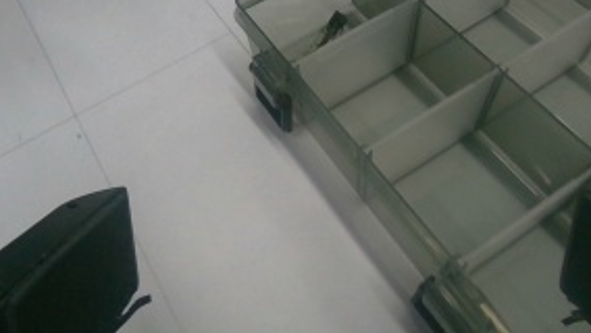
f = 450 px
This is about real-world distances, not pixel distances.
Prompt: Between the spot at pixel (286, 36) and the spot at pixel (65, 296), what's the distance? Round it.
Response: 0.19 m

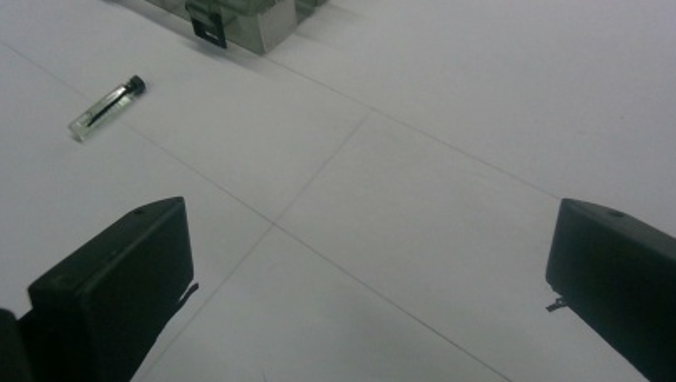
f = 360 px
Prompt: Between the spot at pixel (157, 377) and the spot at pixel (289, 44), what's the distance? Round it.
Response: 0.21 m

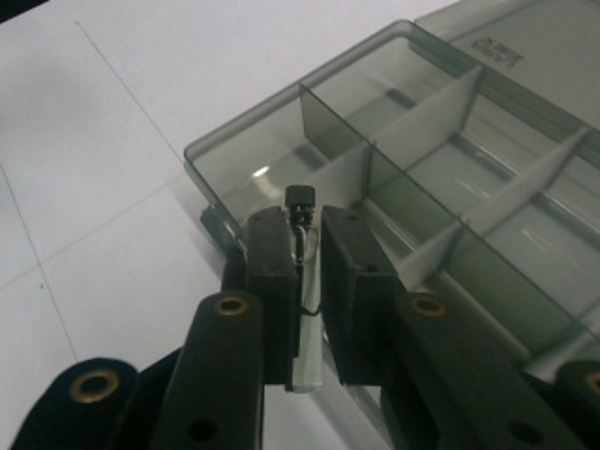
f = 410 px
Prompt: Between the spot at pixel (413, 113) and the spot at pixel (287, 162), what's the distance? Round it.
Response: 0.07 m

